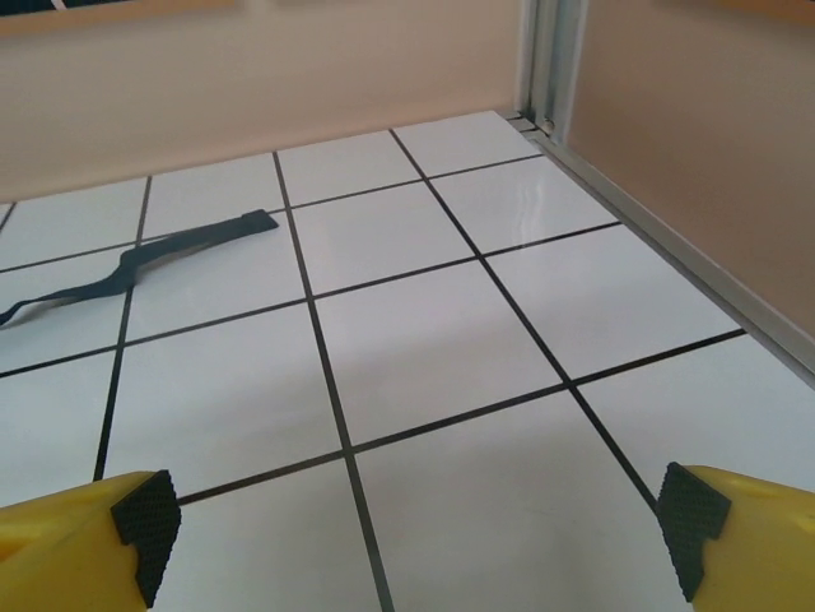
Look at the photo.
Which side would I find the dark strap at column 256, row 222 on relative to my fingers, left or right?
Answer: Left, I think.
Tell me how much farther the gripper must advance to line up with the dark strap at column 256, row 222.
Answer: About 10.1 in.
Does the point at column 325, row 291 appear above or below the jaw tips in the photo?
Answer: The point at column 325, row 291 appears above the jaw tips in the photo.
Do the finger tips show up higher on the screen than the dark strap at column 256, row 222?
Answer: No.
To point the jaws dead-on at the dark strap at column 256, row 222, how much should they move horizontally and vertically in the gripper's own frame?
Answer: It's 4.0 in left and 0.9 in down.
